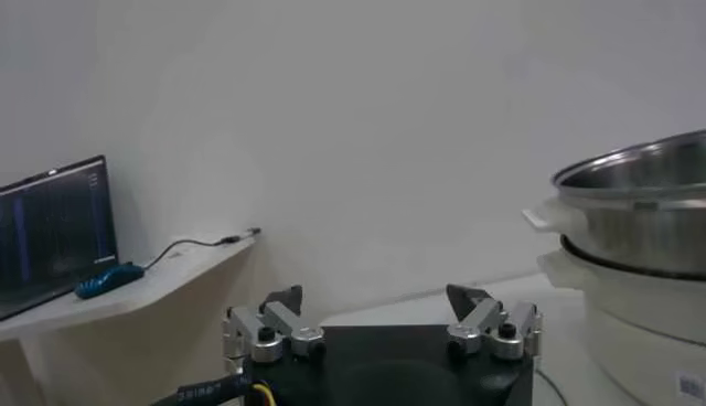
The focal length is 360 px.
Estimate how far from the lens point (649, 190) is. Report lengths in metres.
about 0.272 m

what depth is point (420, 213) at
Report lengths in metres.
about 0.714 m

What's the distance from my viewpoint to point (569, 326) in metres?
about 0.506 m

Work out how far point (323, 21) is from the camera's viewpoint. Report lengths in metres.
about 0.680 m

